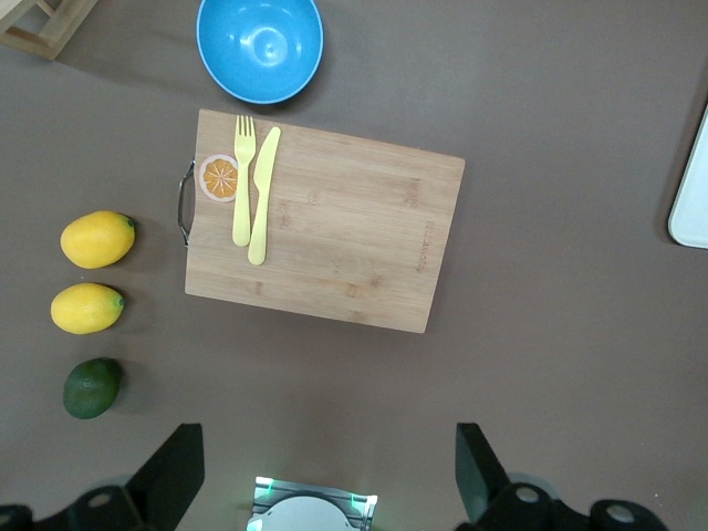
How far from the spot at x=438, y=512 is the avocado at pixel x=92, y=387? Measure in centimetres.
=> Roughly 54.2 centimetres
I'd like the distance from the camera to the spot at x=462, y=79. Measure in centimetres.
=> Roughly 51.2 centimetres
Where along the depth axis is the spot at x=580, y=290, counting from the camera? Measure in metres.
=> Roughly 0.584 metres
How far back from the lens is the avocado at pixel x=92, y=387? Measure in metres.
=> Roughly 0.550 metres
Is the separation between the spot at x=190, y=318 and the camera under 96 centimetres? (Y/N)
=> Y
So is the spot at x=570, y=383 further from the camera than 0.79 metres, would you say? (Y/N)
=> N
